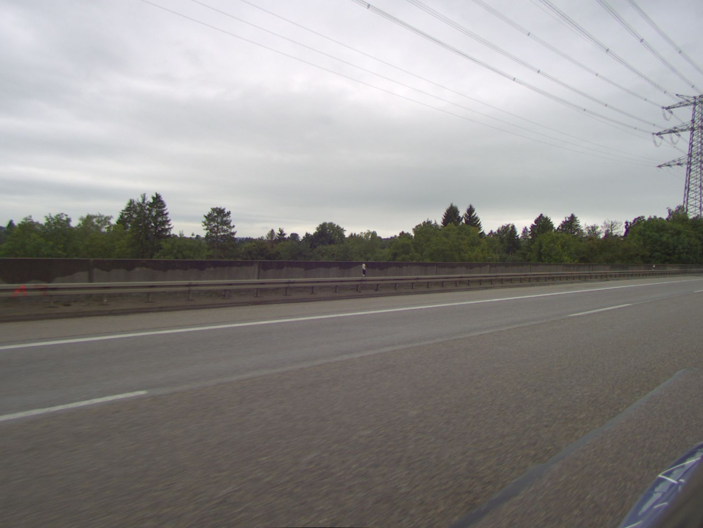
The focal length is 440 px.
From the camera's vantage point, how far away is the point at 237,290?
1645 centimetres

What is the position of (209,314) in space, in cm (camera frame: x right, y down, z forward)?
(-377, 129, 1137)

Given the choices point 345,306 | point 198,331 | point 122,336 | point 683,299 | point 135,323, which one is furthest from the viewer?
point 683,299

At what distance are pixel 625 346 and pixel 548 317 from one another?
165 inches

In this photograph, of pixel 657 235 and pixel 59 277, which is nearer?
pixel 59 277

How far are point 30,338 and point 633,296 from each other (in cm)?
2224

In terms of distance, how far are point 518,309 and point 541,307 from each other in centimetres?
138

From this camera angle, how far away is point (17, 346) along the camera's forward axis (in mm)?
6817

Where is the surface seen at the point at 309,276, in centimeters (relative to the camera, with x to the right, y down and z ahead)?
(-182, 51, 1890)

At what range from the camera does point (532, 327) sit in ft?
33.8

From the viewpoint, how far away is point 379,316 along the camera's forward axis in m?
11.8

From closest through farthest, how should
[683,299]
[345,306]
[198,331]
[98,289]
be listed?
[198,331], [98,289], [345,306], [683,299]

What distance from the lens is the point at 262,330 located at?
9081 millimetres

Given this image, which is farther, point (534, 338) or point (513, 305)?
point (513, 305)

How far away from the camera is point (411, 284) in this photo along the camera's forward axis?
23.6 metres

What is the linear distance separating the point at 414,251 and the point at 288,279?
53.6 metres

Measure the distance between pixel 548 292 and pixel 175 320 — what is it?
59.0 ft

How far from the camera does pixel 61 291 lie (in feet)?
37.3

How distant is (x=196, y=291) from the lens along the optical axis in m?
15.3

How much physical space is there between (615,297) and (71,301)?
67.1 ft

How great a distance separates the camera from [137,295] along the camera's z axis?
13.9 meters

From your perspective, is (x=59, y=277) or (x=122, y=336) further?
(x=59, y=277)

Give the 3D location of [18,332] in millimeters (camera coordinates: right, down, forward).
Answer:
(-6606, 1305, 8228)
